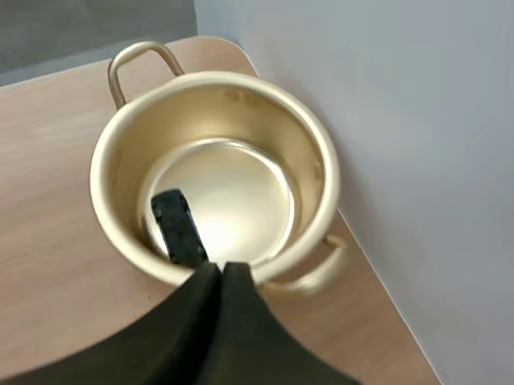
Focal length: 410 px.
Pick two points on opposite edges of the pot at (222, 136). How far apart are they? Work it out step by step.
Physical size: about 16.4 cm
Edge pixels: (92, 158), (339, 176)
Size in the image = sqrt((339 - 92)^2 + (176 - 158)^2) = 248 px
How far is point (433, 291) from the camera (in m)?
0.257
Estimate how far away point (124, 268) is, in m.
0.307
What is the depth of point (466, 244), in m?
0.210
